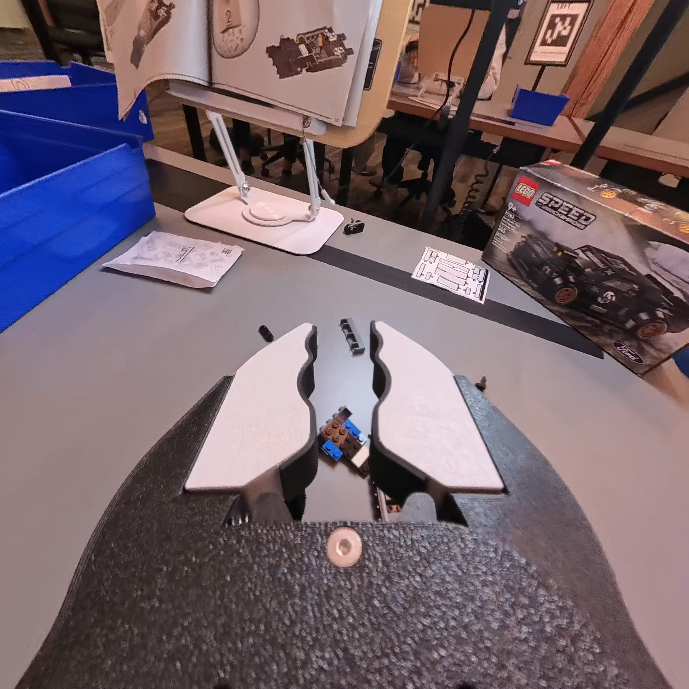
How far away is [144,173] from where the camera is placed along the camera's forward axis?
0.400 m

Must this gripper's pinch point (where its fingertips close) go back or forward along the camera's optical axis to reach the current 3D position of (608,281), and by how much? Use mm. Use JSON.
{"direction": "forward", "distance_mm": 191}

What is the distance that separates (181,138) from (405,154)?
2.298 metres

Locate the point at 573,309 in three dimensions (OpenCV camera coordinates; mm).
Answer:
(302, -46, 381)

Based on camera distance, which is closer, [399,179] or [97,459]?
[97,459]

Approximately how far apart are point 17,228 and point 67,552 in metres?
0.284

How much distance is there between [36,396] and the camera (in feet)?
0.778

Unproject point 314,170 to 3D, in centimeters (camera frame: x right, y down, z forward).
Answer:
(-4.3, -25.1, 41.8)

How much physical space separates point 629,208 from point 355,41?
325 millimetres

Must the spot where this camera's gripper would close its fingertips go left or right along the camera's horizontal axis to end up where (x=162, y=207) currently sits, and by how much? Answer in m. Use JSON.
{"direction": "left", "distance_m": 0.295}

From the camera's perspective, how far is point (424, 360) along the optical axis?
102 millimetres

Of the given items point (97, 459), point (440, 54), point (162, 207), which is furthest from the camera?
point (440, 54)

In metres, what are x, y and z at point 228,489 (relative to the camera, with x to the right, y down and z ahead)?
(-0.025, 0.031, 0.062)

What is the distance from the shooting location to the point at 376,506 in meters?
0.213

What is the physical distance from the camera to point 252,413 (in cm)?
8.0

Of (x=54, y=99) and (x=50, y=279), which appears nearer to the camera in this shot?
(x=50, y=279)

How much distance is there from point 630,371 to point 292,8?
0.535 meters

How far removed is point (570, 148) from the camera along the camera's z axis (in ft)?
3.783

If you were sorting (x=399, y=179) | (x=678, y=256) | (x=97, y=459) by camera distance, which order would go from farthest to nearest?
(x=399, y=179)
(x=678, y=256)
(x=97, y=459)

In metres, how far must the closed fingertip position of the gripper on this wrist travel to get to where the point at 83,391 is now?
0.248

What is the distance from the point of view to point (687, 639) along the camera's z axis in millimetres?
187

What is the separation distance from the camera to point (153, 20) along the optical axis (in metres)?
0.301

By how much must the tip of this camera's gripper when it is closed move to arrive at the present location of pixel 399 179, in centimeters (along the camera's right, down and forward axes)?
(40.4, -120.9, 198.9)

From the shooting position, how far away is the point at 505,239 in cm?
43.2

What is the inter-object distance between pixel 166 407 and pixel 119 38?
1.457 feet

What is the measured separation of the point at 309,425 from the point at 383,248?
43.8 cm
